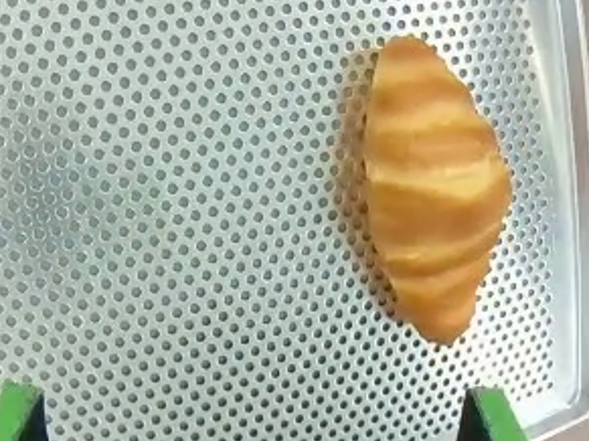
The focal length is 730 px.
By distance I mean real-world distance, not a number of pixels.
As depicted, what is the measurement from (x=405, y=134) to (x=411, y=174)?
0.02 meters

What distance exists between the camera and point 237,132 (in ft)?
1.05

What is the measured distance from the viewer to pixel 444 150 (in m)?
0.31

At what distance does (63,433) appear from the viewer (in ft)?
1.03

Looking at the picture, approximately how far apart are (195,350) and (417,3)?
19.6cm

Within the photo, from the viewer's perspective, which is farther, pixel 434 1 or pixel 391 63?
pixel 434 1

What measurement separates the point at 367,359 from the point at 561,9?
8.40 inches

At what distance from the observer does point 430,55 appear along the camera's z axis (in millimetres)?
315

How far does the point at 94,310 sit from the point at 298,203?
0.342 ft

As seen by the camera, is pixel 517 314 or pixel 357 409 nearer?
pixel 357 409

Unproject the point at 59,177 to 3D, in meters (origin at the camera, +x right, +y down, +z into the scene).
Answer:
(-0.098, -0.018, 0.295)

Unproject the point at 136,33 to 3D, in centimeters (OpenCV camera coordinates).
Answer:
(-6.6, -7.9, 29.6)

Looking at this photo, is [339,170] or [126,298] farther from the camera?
[339,170]

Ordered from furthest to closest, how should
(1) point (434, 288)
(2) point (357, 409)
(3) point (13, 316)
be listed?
(2) point (357, 409) → (1) point (434, 288) → (3) point (13, 316)

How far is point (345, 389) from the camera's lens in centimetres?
36.2

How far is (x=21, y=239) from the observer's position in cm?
29.5

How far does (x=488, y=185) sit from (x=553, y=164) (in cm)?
9.5

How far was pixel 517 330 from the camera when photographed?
0.40 m

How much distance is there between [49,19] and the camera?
0.28m

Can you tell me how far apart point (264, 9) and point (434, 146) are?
9.6cm

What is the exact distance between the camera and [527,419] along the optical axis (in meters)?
0.41

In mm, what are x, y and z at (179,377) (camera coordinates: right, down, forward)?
(-53, 72, 329)

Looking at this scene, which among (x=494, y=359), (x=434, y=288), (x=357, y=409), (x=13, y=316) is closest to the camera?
(x=13, y=316)
